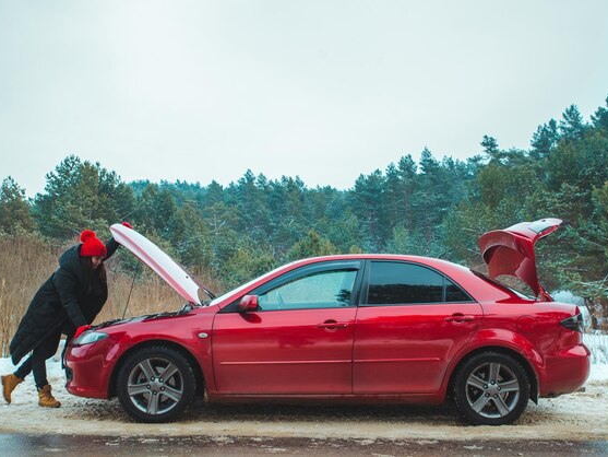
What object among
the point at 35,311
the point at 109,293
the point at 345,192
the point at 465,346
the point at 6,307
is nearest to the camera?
the point at 465,346

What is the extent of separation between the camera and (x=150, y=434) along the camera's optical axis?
542 centimetres

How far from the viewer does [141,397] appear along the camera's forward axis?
19.3 feet

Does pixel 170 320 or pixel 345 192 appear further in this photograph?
pixel 345 192

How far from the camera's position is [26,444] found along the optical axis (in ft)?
17.0

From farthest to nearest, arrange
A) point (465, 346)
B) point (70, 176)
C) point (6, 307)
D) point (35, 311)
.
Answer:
1. point (70, 176)
2. point (6, 307)
3. point (35, 311)
4. point (465, 346)

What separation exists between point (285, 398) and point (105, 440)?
5.12ft

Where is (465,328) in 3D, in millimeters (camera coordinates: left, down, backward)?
(-1439, 890, -5607)

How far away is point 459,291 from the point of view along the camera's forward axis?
5791 millimetres

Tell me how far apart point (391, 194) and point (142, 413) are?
58.9m

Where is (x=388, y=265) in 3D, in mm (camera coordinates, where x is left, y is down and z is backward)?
(-795, 346, -5965)

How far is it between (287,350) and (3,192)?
43.3 m

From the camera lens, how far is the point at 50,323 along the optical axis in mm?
6641

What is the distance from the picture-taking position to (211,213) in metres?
70.3

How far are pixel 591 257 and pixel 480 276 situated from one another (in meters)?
32.2

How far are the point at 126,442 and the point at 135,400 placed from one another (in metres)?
0.69

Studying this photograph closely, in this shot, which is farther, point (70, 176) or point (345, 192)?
point (345, 192)

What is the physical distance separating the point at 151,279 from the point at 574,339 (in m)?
10.8

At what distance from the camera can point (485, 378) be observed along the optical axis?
5.65m

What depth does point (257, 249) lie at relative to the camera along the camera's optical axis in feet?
181

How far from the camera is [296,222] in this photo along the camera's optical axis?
67533 millimetres

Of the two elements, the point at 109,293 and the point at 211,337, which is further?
the point at 109,293

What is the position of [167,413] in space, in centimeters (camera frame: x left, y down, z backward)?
(124, 169, -580)
